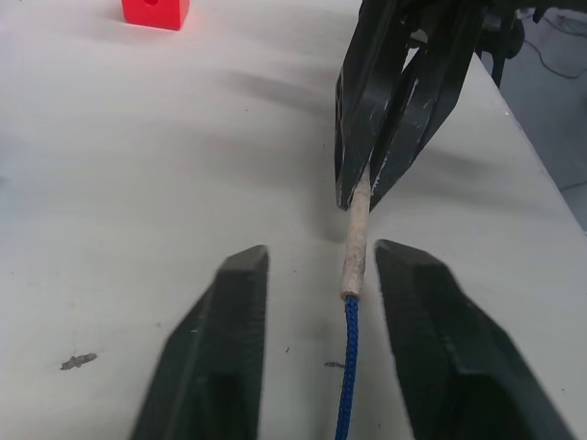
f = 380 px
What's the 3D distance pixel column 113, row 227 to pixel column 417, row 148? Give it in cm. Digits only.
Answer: 9.3
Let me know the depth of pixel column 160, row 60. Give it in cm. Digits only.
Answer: 17.9
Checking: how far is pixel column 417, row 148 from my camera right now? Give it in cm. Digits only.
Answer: 11.0
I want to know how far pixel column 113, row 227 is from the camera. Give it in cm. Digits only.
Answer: 11.3
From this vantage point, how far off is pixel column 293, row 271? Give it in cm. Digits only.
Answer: 11.2
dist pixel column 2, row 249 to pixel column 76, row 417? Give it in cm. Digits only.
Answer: 5.3
